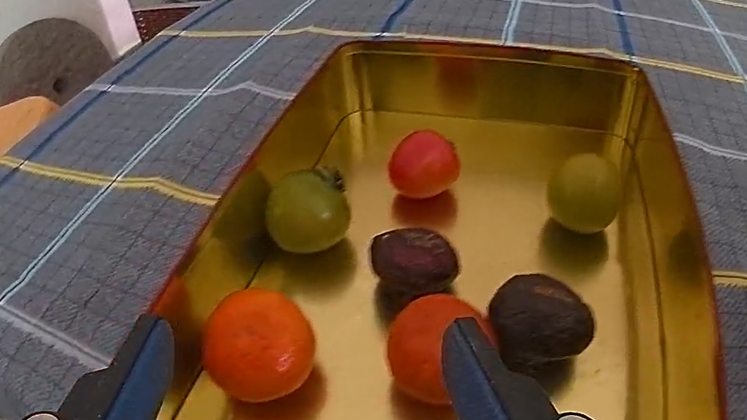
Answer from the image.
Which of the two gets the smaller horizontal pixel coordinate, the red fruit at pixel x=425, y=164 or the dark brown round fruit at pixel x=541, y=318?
the red fruit
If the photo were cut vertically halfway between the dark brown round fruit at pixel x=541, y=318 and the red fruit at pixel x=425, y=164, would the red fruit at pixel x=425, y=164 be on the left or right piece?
left
